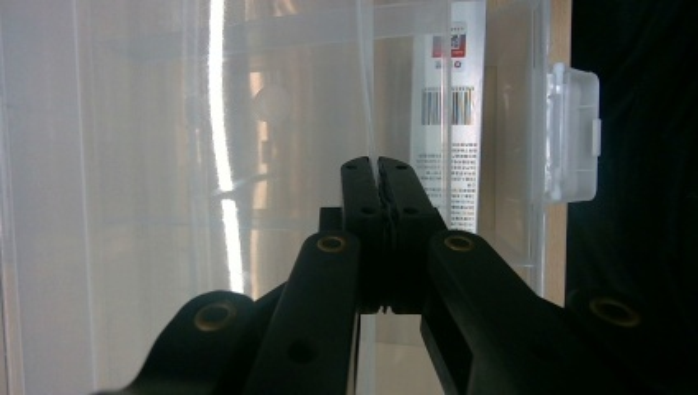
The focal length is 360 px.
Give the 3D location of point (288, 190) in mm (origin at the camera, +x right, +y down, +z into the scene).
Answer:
(-42, -5, 251)

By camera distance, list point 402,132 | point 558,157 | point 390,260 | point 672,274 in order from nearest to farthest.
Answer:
point 390,260, point 558,157, point 402,132, point 672,274

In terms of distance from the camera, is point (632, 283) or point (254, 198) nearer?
point (254, 198)

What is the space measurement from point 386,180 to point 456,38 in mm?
102

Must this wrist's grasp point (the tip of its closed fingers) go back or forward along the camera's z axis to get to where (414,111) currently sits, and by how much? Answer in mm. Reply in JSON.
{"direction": "forward", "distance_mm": 76}

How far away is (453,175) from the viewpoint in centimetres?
18.1

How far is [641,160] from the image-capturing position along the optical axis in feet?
0.892

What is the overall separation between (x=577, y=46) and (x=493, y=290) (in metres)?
0.327

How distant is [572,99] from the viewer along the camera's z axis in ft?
0.600

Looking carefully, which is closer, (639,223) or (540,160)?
(540,160)

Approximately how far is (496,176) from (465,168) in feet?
0.300

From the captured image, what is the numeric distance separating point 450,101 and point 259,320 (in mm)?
151

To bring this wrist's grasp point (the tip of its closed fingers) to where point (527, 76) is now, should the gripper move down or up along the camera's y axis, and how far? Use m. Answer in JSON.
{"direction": "up", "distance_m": 0.054}

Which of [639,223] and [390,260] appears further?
[639,223]

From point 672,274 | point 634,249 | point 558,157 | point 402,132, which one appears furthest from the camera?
point 634,249

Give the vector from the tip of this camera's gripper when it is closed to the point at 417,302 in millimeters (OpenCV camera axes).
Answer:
(12, 30, -21)

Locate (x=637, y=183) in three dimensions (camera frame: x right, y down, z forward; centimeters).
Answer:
(22.3, -1.1, 27.4)

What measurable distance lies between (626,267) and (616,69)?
162 millimetres

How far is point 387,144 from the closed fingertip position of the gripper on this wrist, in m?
0.087

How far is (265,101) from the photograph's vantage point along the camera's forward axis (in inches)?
9.78

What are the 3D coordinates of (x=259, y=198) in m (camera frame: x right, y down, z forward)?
(-0.064, 0.000, 0.256)

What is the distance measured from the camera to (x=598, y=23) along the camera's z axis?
294 millimetres

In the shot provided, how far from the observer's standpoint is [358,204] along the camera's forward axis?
3.76 inches

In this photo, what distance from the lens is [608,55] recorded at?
11.57 inches

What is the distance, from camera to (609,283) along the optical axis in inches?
11.53

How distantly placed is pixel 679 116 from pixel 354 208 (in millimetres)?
288

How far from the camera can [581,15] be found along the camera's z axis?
0.973ft
